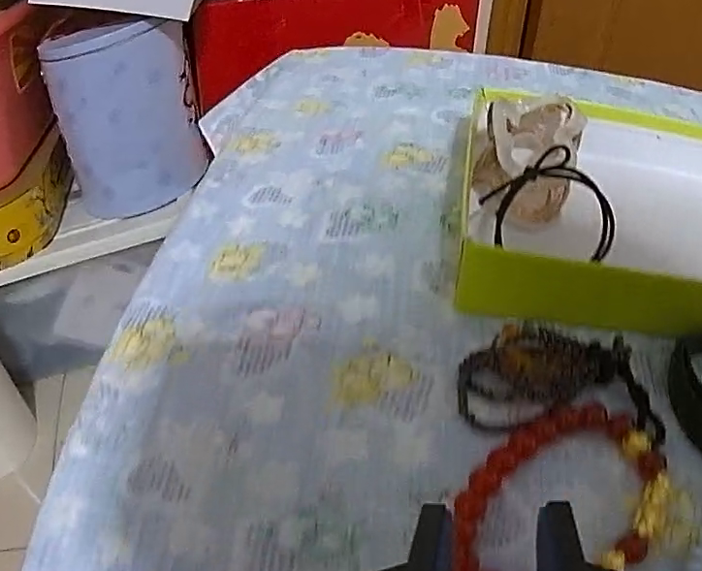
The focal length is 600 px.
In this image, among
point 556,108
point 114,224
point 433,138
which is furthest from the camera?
point 114,224

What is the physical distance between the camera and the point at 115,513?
167mm

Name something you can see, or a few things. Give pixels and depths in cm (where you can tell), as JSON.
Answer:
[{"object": "dark bead string", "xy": [529, 370]}, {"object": "lavender tin", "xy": [122, 118], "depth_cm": 68.2}, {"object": "red bead bracelet", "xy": [471, 507]}, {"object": "beige hair clip", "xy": [544, 200], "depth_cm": 24.8}]

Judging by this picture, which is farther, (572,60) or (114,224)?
(572,60)

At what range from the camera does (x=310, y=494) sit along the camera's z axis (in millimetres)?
170

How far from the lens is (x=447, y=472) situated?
0.173m

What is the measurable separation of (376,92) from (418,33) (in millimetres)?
469

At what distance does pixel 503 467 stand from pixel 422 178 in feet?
0.563

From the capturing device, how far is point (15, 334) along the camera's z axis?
801 mm

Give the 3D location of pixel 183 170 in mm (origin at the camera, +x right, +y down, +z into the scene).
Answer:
(-227, -155, 768)

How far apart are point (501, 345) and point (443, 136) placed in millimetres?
175

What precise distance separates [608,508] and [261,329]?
0.138 m

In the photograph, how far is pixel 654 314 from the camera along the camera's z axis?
205 mm

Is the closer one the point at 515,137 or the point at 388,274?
the point at 388,274

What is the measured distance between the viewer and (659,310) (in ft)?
0.666

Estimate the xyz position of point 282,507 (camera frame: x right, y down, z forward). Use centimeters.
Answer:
(-2.2, 6.4, 16.7)

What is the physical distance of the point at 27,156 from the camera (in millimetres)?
710

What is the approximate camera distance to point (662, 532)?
0.492ft
